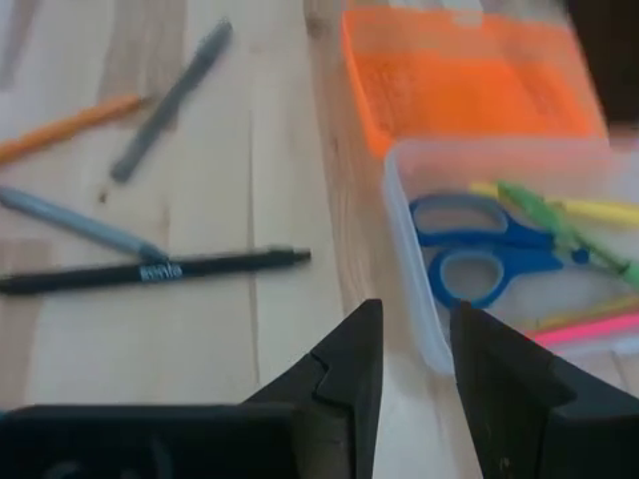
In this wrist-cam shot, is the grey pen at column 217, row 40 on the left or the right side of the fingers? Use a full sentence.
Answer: Measured against the claw, the grey pen at column 217, row 40 lies left.
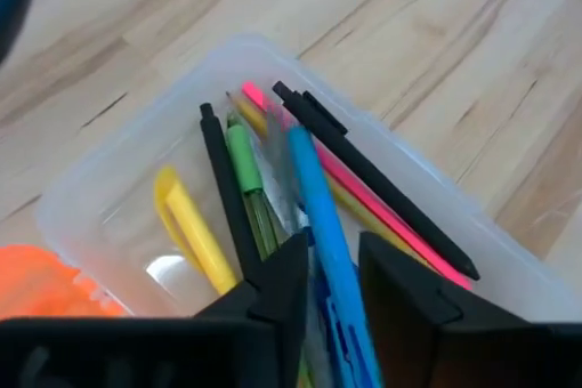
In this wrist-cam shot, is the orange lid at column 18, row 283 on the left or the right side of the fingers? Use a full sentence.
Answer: Measured against the claw, the orange lid at column 18, row 283 lies left.
